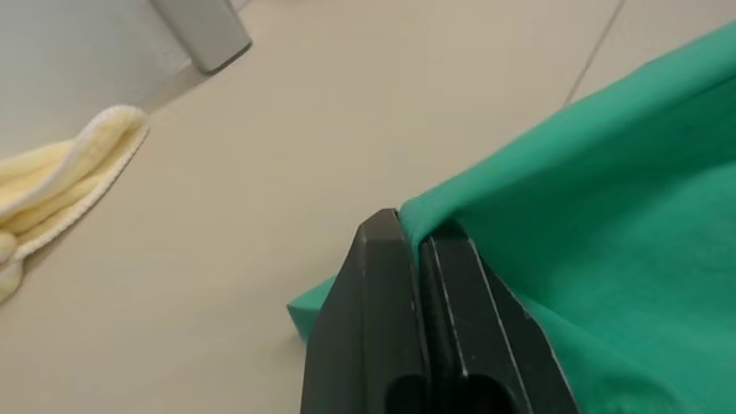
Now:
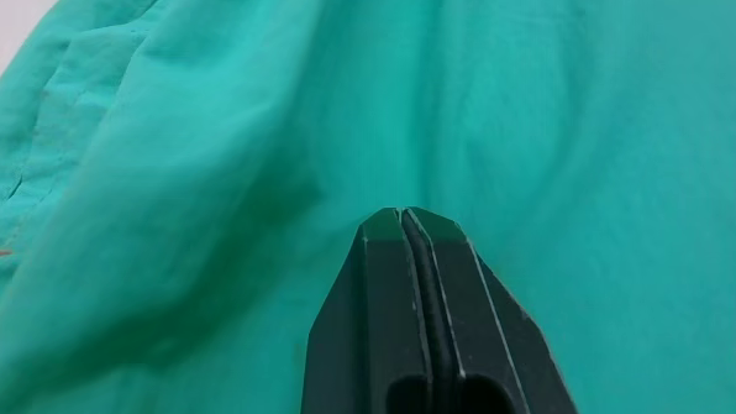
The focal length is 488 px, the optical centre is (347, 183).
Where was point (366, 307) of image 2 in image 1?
on the gripper
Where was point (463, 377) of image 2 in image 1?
on the gripper
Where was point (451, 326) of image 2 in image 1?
on the gripper
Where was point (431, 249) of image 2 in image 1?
on the gripper
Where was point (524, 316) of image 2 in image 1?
on the gripper
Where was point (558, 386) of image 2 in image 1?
on the gripper
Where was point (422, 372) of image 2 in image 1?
on the gripper
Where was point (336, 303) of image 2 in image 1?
on the gripper
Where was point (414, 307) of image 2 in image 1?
on the gripper
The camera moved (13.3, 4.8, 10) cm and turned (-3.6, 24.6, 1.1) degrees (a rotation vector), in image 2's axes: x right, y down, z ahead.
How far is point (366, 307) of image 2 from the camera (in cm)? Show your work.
Match in image 1: it moves with the camera, so can't triangulate
Depth by eye ≈ 6.4 cm
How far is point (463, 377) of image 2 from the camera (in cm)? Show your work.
Match in image 1: it moves with the camera, so can't triangulate
Depth by eye ≈ 5.6 cm
